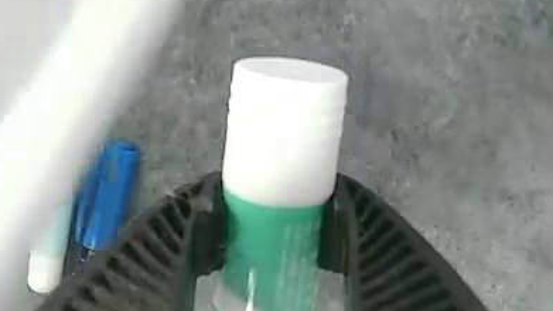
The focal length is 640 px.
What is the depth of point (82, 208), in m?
0.250
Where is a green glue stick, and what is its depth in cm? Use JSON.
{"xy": [262, 250], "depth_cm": 12.2}
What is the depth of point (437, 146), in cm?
24.3
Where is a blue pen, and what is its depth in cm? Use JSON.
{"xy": [102, 212], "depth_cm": 24.7}
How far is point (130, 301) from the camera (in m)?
0.094
